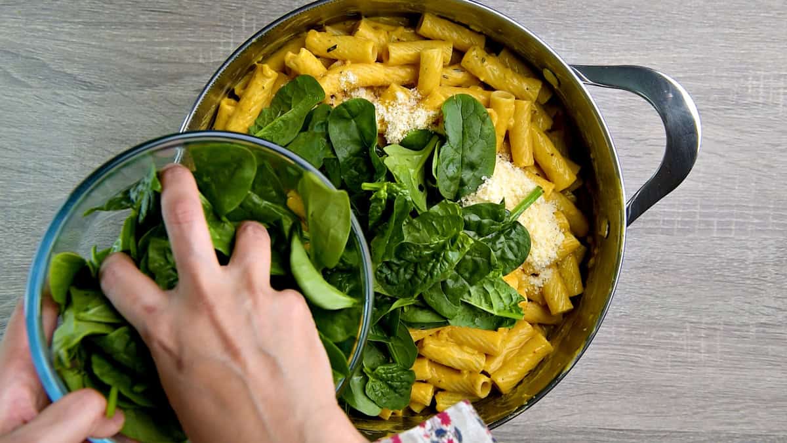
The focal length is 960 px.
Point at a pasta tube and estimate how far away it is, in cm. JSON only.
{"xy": [366, 77], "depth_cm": 63.4}
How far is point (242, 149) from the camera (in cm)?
51.5
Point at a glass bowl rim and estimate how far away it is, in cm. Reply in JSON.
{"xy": [101, 173], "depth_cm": 50.5}
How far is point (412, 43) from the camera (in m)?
0.646
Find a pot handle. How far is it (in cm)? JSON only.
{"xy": [670, 117], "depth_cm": 62.9}
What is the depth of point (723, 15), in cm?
71.8
